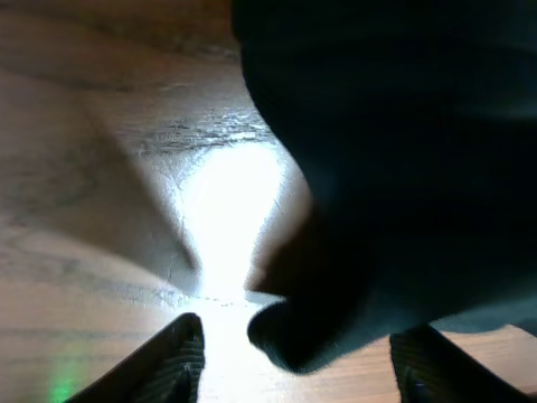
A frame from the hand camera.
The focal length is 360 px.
The distance separating the dark fabric seen at (458, 111) from the fingertips is 6.6 cm.
